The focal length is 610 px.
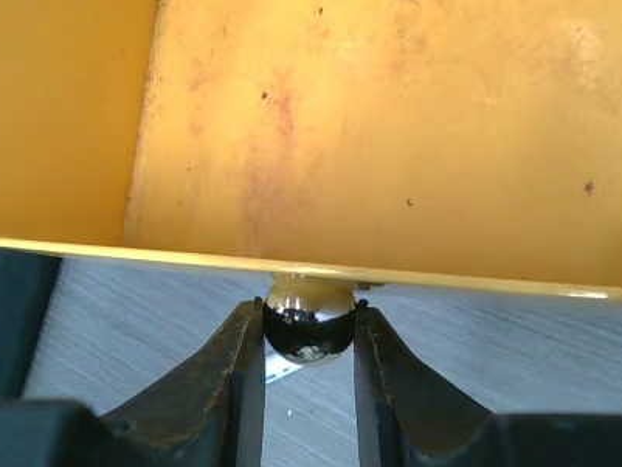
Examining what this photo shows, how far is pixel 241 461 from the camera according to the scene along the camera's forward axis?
0.301 feet

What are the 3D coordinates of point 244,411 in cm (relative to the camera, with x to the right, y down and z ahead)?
(-1.0, 2.8, 9.5)

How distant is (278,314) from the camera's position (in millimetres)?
136

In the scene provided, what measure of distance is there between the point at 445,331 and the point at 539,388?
46 mm

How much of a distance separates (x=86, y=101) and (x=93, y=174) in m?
0.028

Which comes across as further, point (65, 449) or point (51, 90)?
point (51, 90)

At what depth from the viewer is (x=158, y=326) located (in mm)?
362

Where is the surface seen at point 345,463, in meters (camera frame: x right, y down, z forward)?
(0.017, 0.113, 0.295)

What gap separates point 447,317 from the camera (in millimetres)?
275

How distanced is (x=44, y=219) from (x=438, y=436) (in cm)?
18.7

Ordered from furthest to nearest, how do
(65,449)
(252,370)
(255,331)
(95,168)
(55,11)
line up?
(95,168) → (55,11) → (255,331) → (252,370) → (65,449)

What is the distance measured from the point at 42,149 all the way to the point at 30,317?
0.748 feet

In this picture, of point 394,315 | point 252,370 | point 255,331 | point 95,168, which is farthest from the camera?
point 394,315

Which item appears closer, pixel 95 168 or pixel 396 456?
pixel 396 456

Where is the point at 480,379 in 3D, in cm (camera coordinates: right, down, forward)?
(7.5, 6.5, 26.6)

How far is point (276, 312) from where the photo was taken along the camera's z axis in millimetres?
136

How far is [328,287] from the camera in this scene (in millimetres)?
137

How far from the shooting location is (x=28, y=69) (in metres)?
0.210

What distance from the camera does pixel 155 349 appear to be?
0.362m

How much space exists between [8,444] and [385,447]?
0.190 ft

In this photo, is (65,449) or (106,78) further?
(106,78)

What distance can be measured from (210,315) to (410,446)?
0.289 m

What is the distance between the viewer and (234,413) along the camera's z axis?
0.285ft
